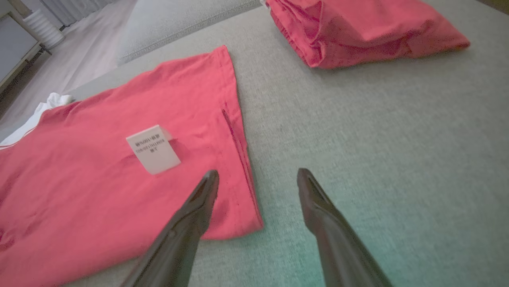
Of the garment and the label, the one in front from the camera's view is the label.
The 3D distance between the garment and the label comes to 9 centimeters.
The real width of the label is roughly 3 centimeters.
